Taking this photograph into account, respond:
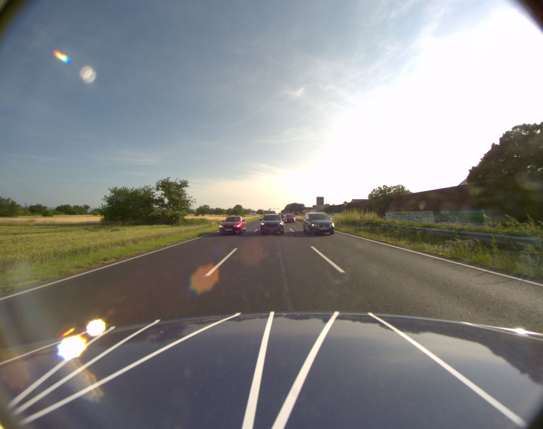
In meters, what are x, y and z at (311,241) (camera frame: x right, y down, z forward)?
(2.38, 1.49, 11.55)

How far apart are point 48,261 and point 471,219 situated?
42.2 metres

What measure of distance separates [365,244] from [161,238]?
1559cm

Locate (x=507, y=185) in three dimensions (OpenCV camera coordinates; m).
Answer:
(24.69, -3.23, 20.00)

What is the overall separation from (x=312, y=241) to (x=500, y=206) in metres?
24.8

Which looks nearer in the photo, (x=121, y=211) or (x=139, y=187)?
(x=121, y=211)

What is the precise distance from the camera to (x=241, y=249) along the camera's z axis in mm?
9347

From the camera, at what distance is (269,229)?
46.7 ft

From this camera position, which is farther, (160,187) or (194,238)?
(160,187)

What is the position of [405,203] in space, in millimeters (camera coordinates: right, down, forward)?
(29587, -2891, 42339)

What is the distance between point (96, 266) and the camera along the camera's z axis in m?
6.54

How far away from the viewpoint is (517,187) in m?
19.4

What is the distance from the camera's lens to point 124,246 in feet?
40.5

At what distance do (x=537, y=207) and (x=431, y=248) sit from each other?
28.0m

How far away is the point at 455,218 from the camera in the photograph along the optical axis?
29202 millimetres

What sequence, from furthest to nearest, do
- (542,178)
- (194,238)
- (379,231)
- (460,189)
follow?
1. (460,189)
2. (542,178)
3. (194,238)
4. (379,231)

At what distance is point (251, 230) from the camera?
64.0 feet

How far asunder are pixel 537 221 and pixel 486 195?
20.5 ft

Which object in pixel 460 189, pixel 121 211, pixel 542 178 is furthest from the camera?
pixel 121 211

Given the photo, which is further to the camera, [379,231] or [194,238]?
[194,238]

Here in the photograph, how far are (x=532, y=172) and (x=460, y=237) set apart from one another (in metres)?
21.5

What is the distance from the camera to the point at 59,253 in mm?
8858

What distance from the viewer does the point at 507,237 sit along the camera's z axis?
6.21m
